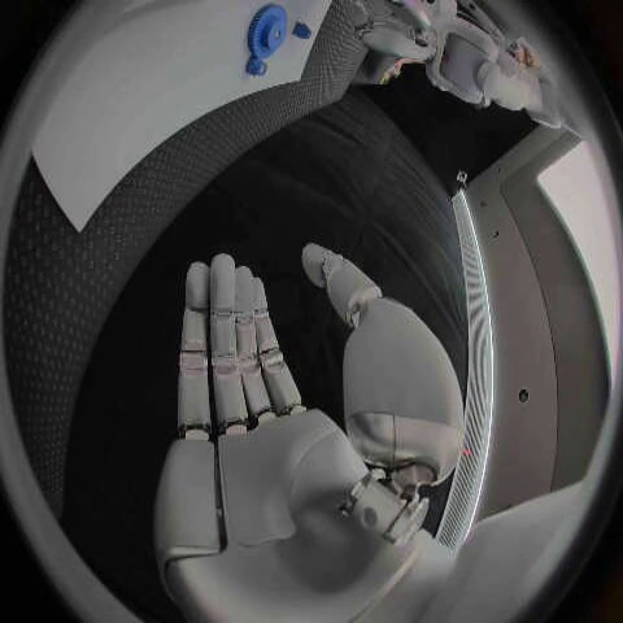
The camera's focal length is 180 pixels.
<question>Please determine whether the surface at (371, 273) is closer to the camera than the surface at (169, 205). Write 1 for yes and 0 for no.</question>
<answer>0</answer>
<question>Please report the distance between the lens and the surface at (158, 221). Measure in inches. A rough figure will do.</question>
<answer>7</answer>
